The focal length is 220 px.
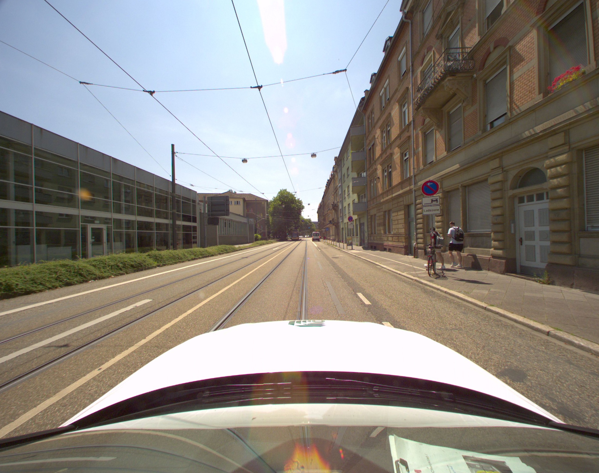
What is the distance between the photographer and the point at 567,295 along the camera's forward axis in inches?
195

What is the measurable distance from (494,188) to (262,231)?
241ft

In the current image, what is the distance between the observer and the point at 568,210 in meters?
5.64

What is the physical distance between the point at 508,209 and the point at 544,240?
1.39 meters

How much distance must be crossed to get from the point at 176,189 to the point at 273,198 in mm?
50694

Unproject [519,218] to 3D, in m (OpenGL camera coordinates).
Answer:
(7.02, 0.55, -7.28)

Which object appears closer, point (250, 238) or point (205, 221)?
point (205, 221)

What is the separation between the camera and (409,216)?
49.3 feet

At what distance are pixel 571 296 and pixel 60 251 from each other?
21460 millimetres

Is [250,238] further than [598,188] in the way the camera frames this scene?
Yes

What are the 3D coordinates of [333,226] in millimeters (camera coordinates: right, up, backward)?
(7256, 2030, -54891)

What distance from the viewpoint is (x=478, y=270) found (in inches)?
326

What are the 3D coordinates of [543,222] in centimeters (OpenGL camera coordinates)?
(701, 35, -655)

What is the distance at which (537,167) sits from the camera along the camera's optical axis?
6450 mm

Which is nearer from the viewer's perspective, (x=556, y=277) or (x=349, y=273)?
(x=556, y=277)

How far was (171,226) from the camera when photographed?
23.9 m

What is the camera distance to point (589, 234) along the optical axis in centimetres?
526

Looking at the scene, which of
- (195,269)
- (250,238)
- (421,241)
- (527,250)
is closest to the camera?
(527,250)

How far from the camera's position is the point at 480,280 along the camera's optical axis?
22.4 feet

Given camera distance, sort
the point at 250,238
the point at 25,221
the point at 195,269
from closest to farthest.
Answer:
the point at 195,269 → the point at 25,221 → the point at 250,238

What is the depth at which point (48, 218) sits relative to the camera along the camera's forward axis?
2477 centimetres

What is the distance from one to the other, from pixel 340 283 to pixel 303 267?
4.02 m

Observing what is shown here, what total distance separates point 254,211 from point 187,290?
240 feet
